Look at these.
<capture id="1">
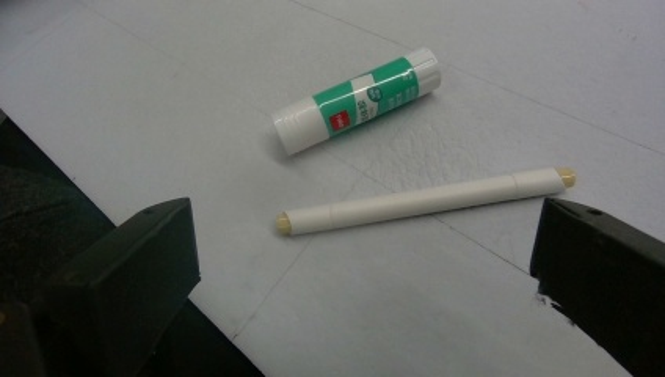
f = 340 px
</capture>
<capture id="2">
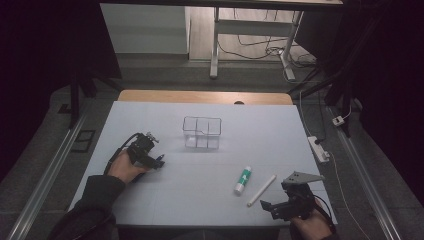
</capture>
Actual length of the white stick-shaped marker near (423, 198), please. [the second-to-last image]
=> 14.8 centimeters.
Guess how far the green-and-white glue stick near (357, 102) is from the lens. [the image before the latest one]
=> 18.6 centimeters.
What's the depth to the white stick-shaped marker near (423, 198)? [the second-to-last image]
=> 17.1 centimeters.
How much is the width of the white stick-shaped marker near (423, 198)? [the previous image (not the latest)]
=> 1.3 centimeters.
